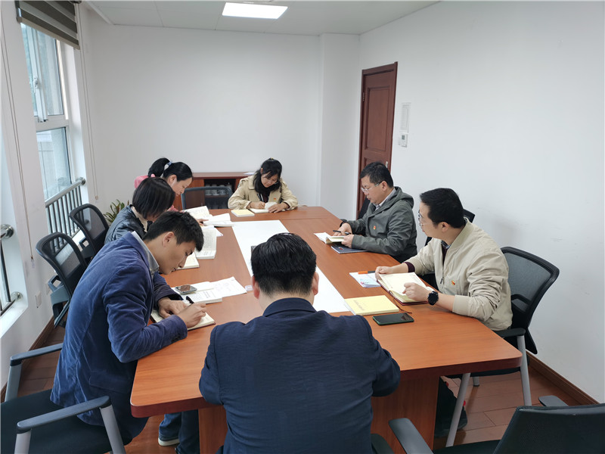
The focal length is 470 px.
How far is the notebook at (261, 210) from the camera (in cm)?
423.7
